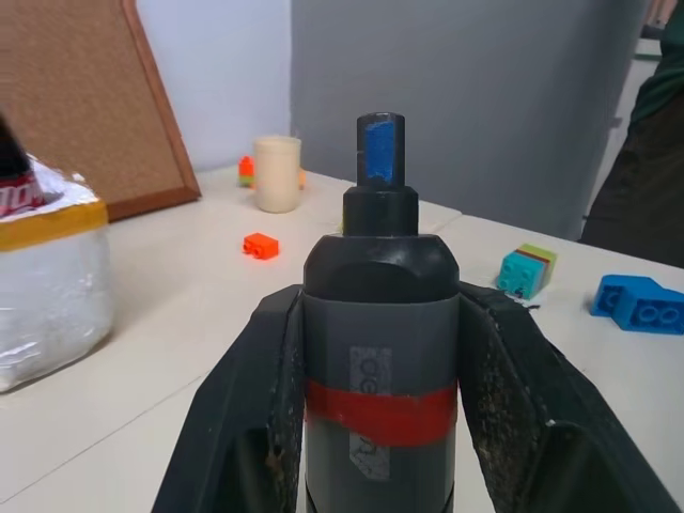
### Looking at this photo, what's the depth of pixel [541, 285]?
Approx. 14.9 inches

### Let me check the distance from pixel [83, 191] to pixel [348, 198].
Approx. 9.1 inches

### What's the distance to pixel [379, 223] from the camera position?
Approx. 3.2 inches

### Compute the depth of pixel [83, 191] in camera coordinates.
Approx. 9.9 inches

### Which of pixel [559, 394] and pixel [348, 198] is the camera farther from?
Pixel [348, 198]

